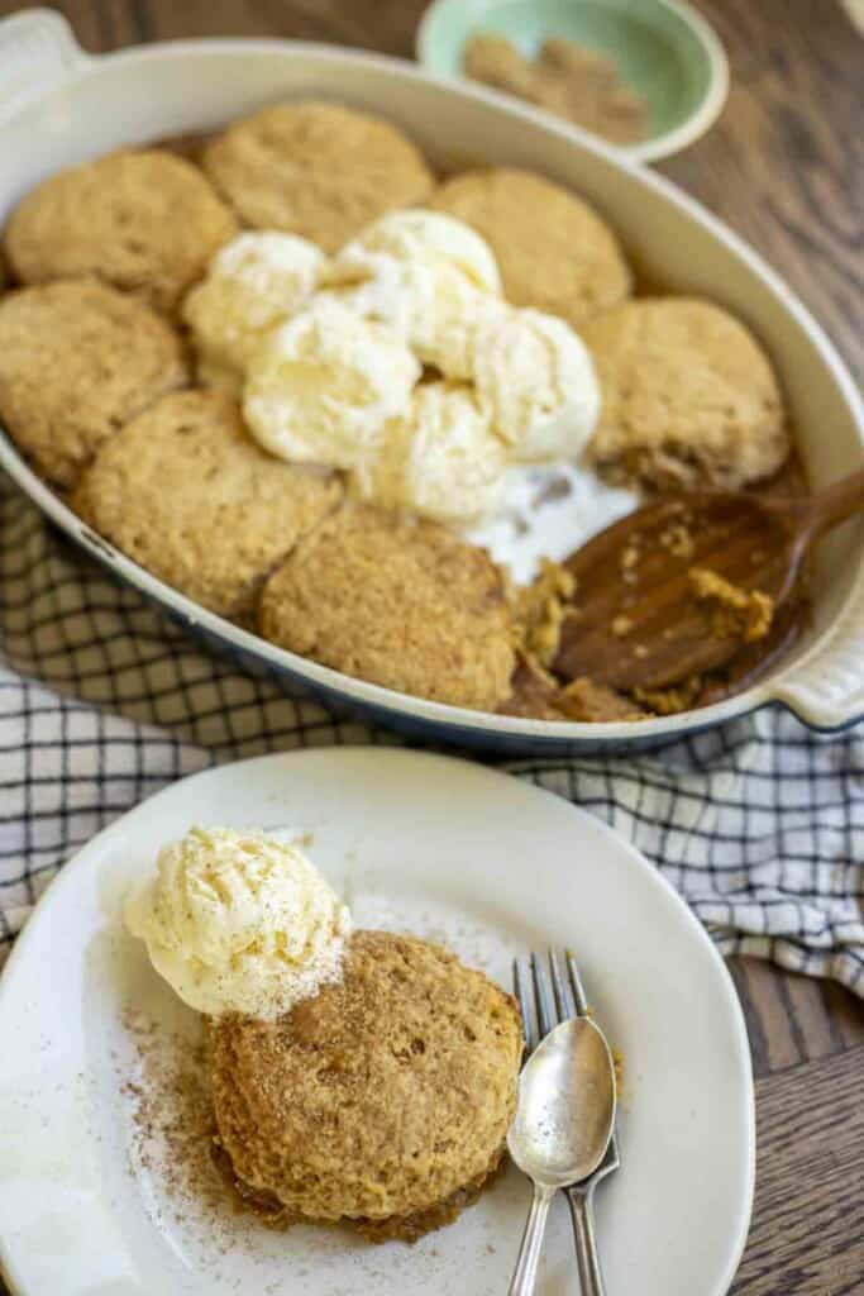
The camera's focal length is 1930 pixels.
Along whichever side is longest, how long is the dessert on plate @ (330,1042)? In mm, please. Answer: 120 millimeters
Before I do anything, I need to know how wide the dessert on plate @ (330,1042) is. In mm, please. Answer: 75 millimeters
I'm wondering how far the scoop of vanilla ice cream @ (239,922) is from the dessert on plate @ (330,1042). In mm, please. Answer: 39 millimeters
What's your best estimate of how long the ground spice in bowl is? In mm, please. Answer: 78 millimeters
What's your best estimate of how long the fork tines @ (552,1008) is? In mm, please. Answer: 64 millimeters
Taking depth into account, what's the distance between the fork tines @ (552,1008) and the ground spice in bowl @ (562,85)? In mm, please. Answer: 405 millimeters
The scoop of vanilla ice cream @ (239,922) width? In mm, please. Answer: 58 millimeters
